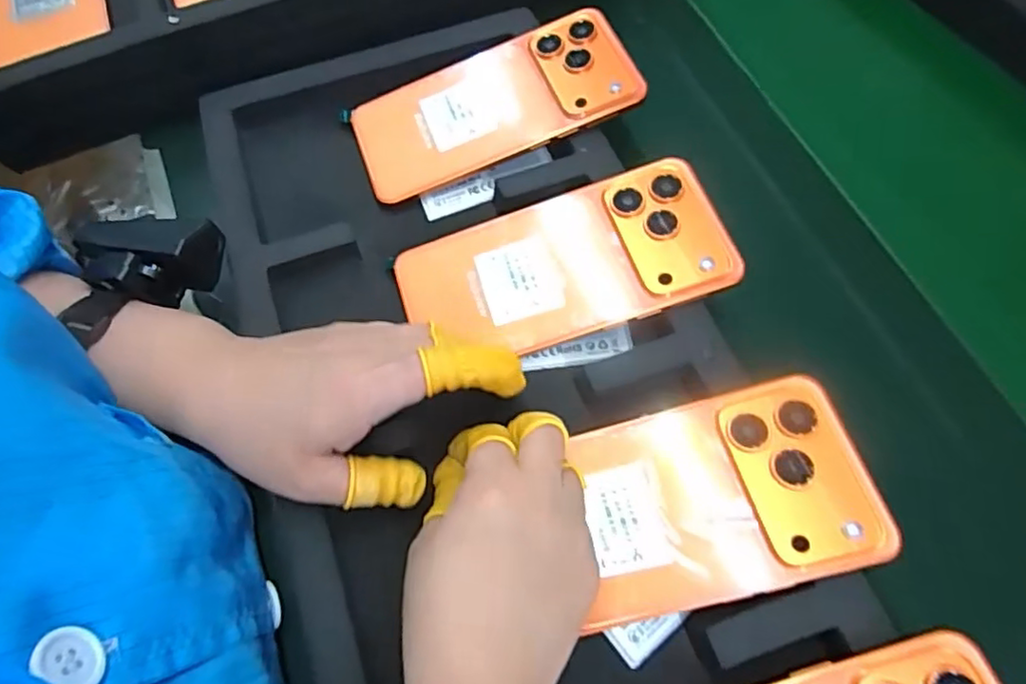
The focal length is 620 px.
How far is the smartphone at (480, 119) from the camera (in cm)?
37.0
